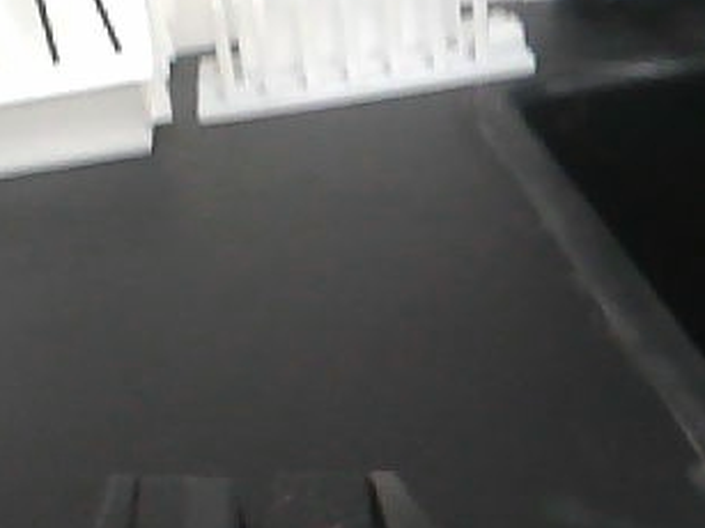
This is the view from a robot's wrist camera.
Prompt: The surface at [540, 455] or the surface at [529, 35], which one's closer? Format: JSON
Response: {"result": "surface at [540, 455]"}

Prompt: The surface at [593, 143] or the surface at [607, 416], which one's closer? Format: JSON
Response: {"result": "surface at [607, 416]"}

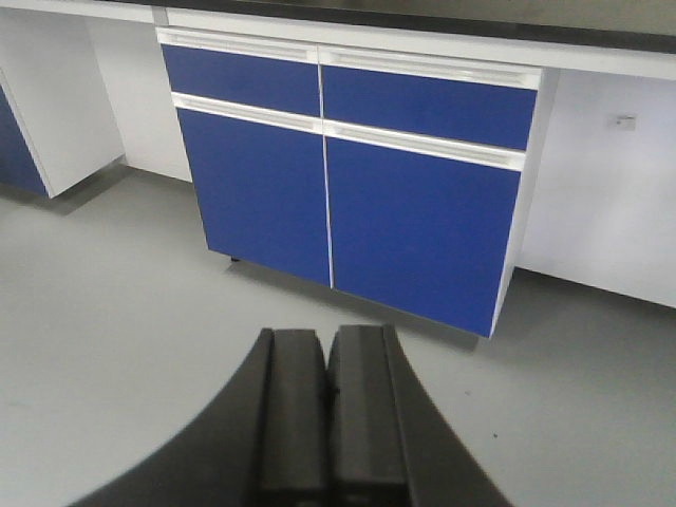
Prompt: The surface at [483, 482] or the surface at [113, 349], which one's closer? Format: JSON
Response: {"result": "surface at [483, 482]"}

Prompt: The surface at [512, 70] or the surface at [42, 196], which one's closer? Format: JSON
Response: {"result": "surface at [512, 70]"}

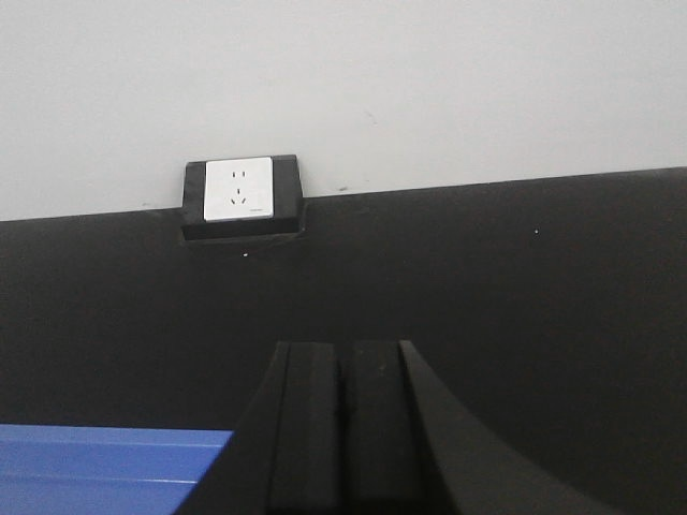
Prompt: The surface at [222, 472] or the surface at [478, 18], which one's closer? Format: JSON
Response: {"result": "surface at [222, 472]"}

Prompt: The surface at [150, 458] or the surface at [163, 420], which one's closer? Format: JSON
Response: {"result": "surface at [150, 458]"}

